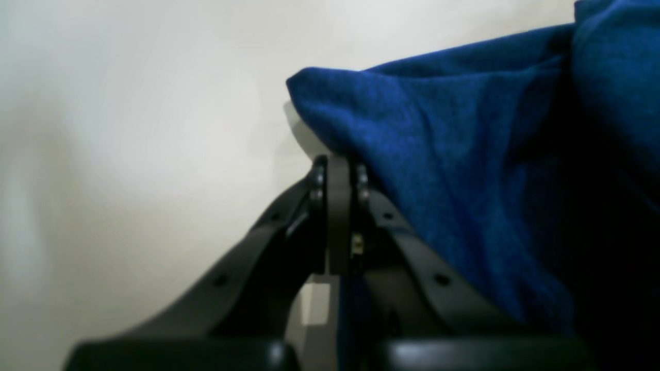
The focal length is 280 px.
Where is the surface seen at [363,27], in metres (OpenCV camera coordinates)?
(0.014, -0.084, 0.145)

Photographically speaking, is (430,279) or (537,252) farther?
(537,252)

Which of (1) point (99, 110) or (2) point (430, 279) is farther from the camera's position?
(1) point (99, 110)

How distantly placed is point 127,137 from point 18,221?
64 mm

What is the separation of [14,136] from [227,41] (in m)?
0.117

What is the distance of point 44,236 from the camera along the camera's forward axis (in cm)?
12.9

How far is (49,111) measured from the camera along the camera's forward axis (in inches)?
5.49

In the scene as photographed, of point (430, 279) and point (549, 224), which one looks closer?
point (430, 279)

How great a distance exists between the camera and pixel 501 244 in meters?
0.119

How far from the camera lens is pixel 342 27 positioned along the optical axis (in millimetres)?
145

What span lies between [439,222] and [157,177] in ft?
0.426

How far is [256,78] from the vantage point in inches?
5.51

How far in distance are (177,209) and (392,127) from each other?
105mm

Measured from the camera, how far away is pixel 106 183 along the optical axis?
0.132 metres

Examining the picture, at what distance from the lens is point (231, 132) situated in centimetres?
13.5

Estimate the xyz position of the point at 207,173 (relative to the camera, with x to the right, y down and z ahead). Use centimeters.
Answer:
(-6.0, -0.7, 13.2)

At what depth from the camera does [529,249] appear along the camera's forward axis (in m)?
0.120

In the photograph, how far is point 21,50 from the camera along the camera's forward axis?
14.6cm

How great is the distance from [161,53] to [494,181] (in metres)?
0.175

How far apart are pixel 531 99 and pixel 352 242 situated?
10.7cm

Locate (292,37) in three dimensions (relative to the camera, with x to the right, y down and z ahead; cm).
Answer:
(-2.2, -7.8, 14.4)
